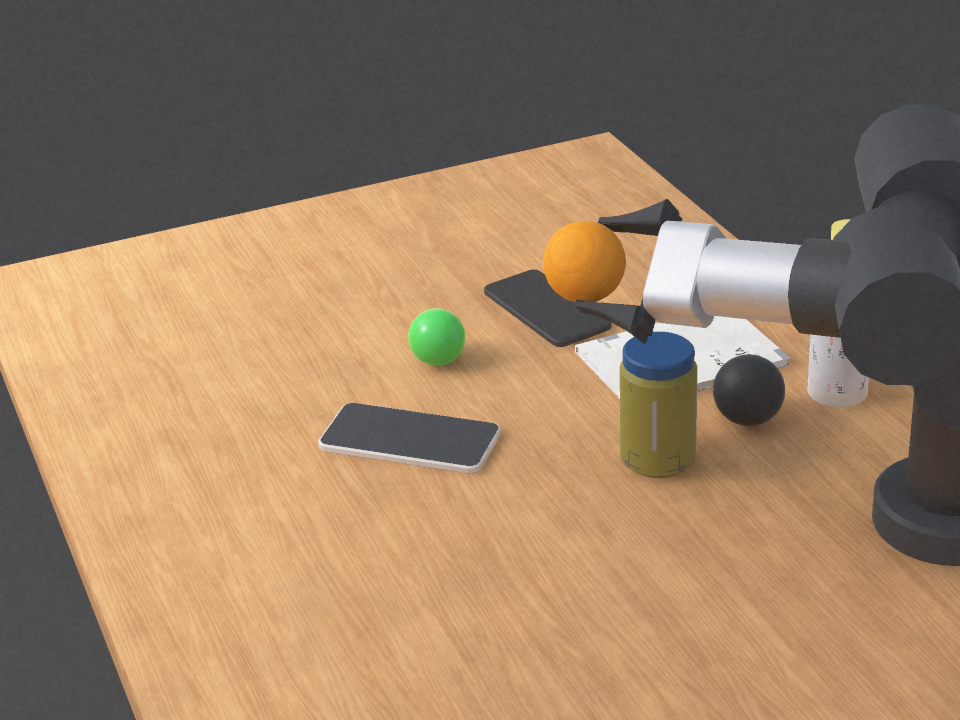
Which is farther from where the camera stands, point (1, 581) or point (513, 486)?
point (1, 581)

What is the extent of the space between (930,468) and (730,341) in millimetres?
359

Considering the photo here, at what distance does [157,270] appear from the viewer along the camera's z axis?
6.751ft

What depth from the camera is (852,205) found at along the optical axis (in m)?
3.60

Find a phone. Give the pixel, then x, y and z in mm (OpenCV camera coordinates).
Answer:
(544,309), at (67, -52, 1929)

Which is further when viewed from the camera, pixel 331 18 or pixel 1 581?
pixel 331 18

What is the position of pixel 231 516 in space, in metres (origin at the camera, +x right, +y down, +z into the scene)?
(-0.221, 0.139, 1.656)

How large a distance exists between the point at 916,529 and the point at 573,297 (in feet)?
1.15

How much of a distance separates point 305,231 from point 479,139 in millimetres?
1856

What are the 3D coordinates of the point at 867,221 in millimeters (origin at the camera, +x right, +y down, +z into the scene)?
(284, -102, 1370)

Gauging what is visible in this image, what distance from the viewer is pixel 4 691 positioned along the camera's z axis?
2.50 m

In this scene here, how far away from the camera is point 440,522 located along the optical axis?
163.4 centimetres

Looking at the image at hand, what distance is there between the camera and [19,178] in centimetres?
387.7

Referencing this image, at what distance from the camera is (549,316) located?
191.6cm

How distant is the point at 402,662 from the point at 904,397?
58.6 cm

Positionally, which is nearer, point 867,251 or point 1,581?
point 867,251

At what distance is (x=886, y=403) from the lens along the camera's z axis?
69.46 inches

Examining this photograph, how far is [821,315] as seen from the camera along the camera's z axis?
1.36 m
